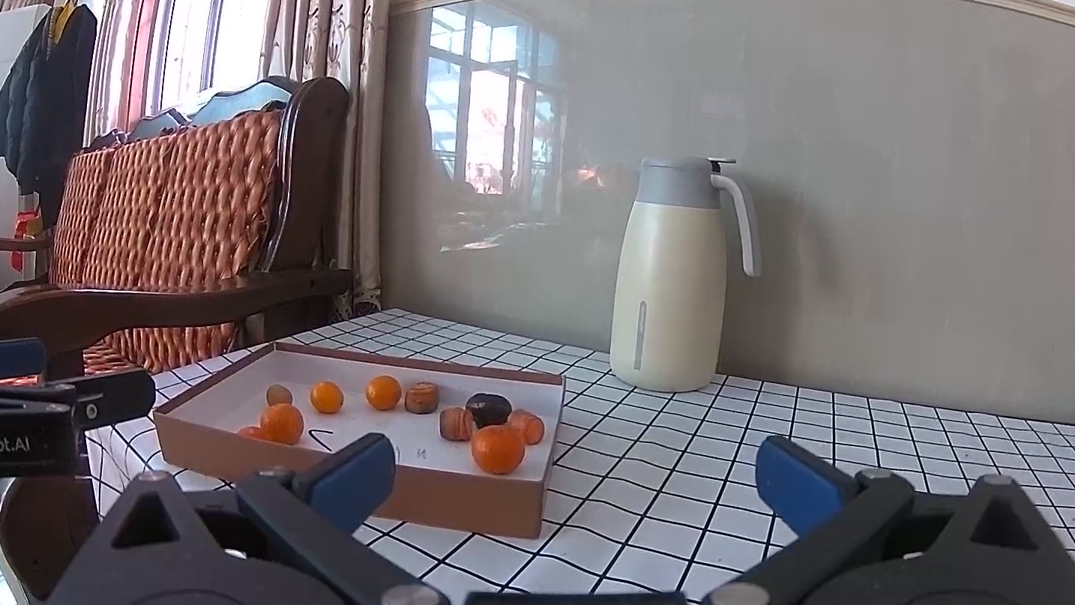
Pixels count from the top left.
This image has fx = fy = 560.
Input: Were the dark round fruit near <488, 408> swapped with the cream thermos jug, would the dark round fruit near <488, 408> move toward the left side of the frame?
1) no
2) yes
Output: 1) no
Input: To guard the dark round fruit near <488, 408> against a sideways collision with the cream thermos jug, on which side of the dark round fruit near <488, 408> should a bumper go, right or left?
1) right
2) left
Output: 1) right
